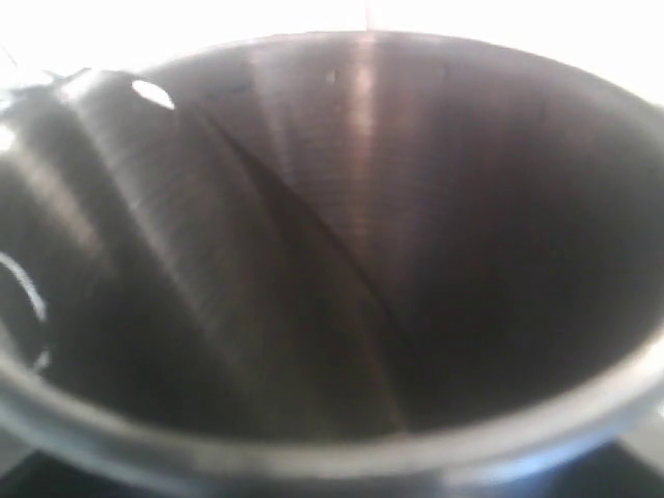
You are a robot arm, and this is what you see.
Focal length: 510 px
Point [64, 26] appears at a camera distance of 0.349m.
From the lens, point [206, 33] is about 0.527m away.
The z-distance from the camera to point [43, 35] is 0.329m.
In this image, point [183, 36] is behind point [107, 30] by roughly 0.096m.
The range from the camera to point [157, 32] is 0.451m.
